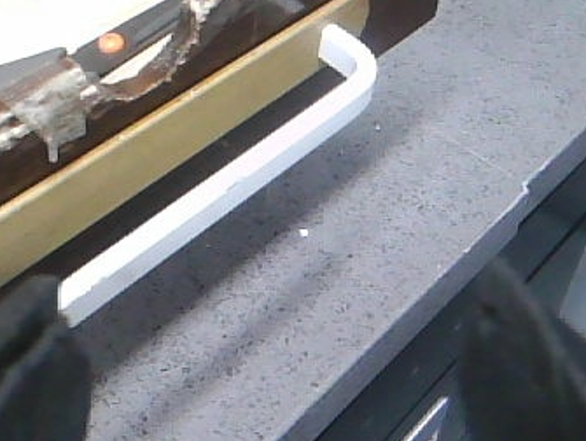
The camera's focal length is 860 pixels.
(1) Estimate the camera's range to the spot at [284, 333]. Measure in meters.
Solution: About 0.398 m.
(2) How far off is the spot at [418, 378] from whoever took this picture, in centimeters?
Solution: About 54.2 cm.
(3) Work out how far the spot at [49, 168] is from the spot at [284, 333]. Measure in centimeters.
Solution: About 18.6 cm.
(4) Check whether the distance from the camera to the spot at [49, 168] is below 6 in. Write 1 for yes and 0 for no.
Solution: 0
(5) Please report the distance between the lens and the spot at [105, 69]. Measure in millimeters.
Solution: About 323 mm.
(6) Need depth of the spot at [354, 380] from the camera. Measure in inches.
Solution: About 15.8 in.
